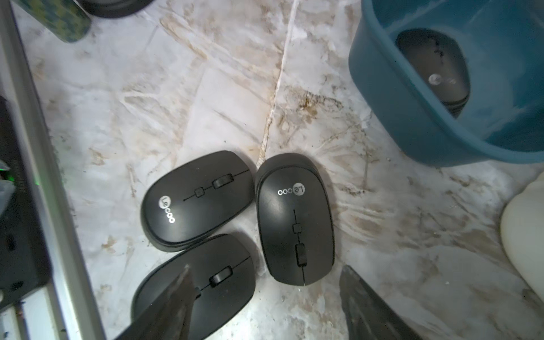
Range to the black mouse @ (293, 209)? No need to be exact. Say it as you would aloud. one hundred forty-two millimetres
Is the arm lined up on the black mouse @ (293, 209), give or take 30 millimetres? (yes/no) yes
